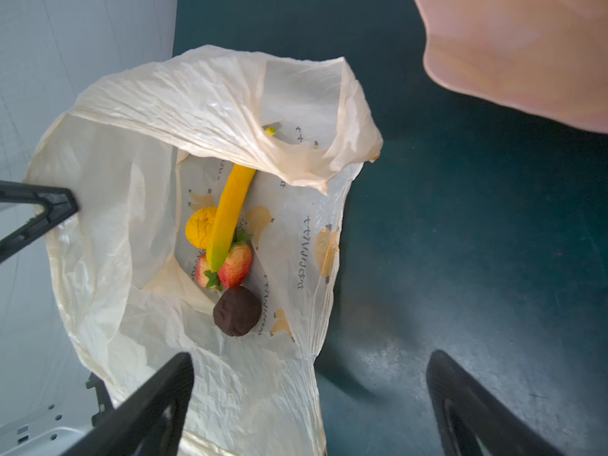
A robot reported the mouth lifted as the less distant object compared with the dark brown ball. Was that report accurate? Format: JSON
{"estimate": "yes"}
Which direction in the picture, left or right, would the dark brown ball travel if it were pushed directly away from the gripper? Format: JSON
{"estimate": "left"}
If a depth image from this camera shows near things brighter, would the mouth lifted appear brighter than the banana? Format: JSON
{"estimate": "yes"}
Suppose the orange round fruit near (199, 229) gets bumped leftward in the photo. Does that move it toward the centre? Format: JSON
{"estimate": "no"}
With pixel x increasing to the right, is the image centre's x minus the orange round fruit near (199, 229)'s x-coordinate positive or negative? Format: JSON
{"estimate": "positive"}
